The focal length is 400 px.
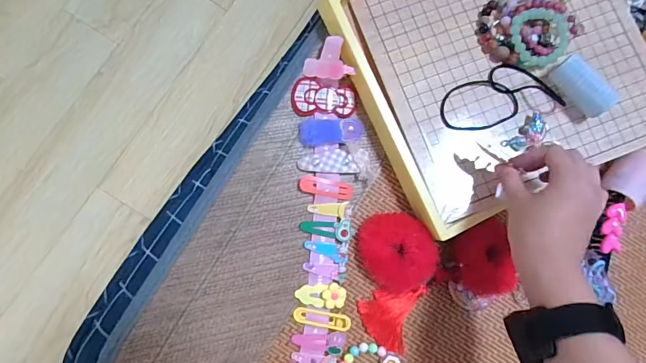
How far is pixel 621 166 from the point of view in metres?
0.445

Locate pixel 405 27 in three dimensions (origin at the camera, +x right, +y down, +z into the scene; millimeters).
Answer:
(88, -165, 431)

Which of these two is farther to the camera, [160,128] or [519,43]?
[160,128]

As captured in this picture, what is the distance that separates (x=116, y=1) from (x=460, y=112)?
0.823 meters

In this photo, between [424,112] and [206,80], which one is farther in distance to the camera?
[206,80]

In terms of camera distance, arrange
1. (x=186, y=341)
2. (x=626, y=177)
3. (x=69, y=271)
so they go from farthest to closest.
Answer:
(x=69, y=271) > (x=626, y=177) > (x=186, y=341)

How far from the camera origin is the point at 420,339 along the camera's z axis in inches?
16.72

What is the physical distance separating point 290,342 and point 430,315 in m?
0.150

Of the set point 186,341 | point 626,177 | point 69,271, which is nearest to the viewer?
point 186,341

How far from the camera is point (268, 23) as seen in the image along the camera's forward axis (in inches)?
36.66

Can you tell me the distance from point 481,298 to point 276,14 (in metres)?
0.775

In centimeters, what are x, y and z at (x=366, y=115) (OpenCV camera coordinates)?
(4.6, -7.1, 43.4)

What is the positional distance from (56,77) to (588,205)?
38.98 inches

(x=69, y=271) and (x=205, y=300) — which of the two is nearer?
(x=205, y=300)

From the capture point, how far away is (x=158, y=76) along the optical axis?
2.919 feet

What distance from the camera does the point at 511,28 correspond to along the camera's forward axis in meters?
0.413

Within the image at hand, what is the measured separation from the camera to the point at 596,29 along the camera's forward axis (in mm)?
430

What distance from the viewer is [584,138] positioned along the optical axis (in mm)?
415

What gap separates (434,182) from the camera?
1.330ft

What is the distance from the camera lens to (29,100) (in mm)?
860

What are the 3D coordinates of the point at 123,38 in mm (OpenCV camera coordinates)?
(-441, -315, 891)

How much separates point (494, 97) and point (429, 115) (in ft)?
0.233

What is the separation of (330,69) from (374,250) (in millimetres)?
190
